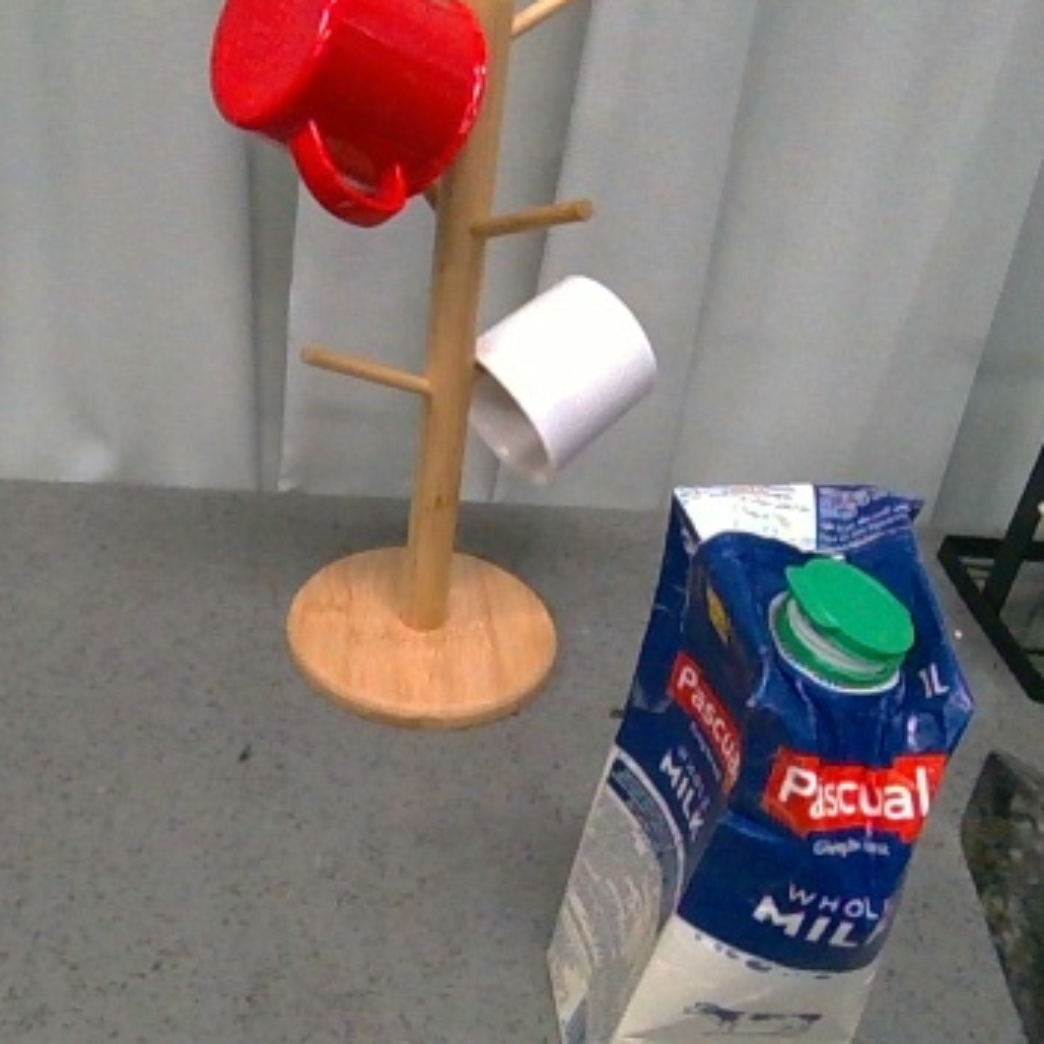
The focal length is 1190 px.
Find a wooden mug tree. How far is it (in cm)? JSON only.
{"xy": [418, 634], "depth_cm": 57.1}
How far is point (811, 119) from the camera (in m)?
0.584
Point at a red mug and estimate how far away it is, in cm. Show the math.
Pixel: (359, 66)
Edges: (220, 18), (464, 140)
Span in pixels = sqrt((464 - 220)**2 + (140 - 18)**2) = 273 px
Physical span ~ 9.3 cm
Distance from the camera = focal length * physical span / span in pixels = 1190 * 9.3 / 273 = 40.5 cm
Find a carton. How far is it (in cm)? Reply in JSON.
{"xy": [800, 708], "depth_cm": 27.2}
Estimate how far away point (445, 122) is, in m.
0.402
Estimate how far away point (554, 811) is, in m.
0.495
